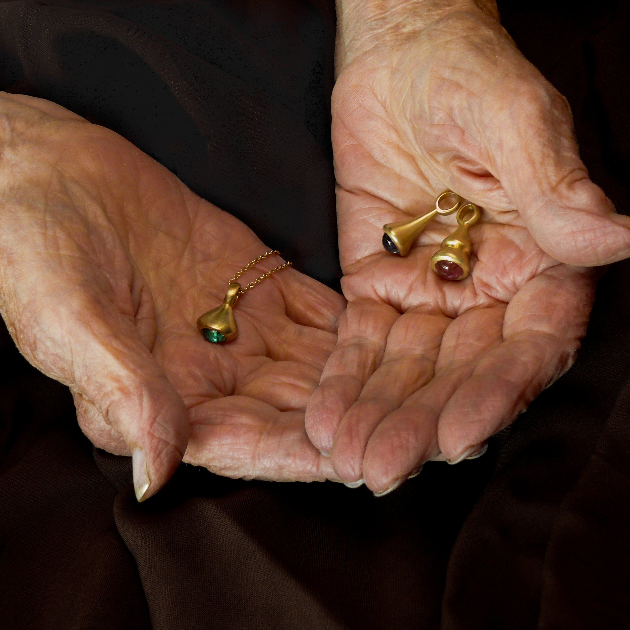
the cone-shaped gold charm at [415, 226] depth (from camera) - 33.4 cm.
real distance the cone-shaped gold charm at [415, 226] to the spot at [564, 2] - 14.5 cm.
the spot at [564, 2] camera range - 41.0 cm.
extra camera distance the spot at [149, 72] compared to the spot at [502, 230] - 5.2 cm.
